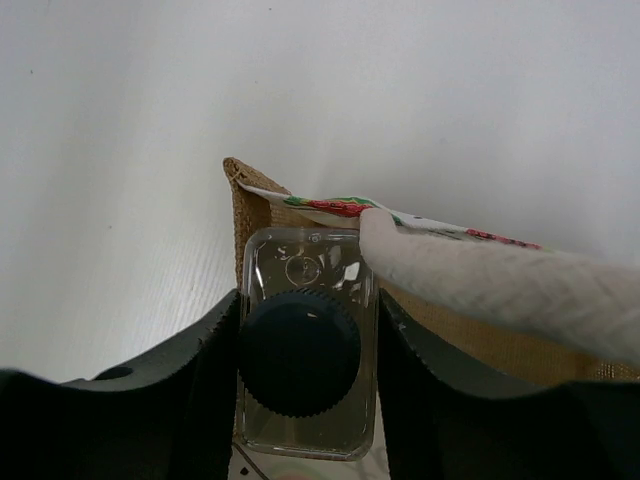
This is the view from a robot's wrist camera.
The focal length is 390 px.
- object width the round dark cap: 33 mm.
